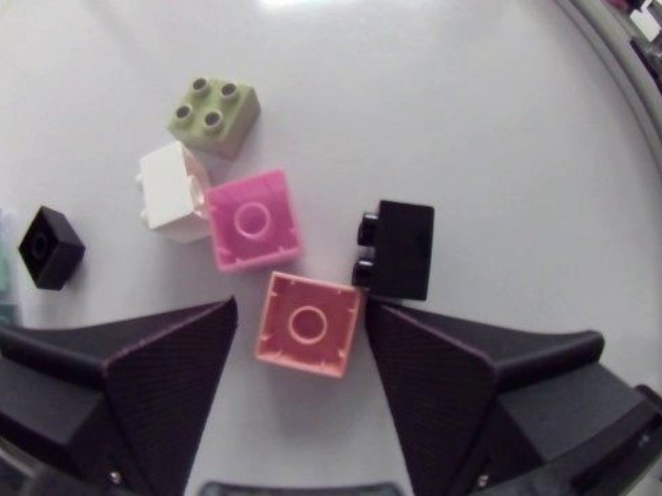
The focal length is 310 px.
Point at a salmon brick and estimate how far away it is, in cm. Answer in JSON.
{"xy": [308, 329], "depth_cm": 10.5}
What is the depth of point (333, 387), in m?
0.116
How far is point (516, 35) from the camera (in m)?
0.149
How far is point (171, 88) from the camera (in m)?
0.157
